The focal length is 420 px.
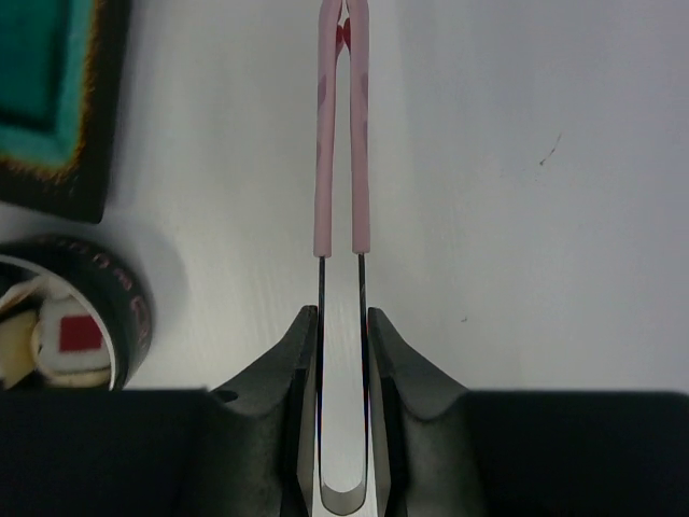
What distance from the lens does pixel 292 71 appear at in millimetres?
258

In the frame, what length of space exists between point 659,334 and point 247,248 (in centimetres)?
31.9

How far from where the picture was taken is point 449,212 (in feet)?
0.945

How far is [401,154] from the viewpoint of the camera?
0.276m

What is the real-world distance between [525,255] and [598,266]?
5.6 centimetres

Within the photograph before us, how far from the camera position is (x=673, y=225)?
0.301 metres

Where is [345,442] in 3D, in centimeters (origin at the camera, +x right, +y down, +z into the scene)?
(-0.3, 14.1, 33.0)

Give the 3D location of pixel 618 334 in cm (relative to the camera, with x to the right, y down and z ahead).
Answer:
(20.8, 5.5, 32.1)

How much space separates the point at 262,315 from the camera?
0.980 ft

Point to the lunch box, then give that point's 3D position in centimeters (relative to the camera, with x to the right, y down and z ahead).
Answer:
(113, 312), at (-13.4, 2.8, 23.8)

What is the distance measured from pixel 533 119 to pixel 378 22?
0.385ft

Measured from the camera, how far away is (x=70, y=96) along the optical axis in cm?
24.2

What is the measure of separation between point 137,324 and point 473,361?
0.236m

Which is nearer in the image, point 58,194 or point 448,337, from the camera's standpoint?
point 58,194

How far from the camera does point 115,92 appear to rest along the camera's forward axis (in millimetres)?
233

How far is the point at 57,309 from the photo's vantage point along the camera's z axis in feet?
0.782

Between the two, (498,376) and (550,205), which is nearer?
(550,205)
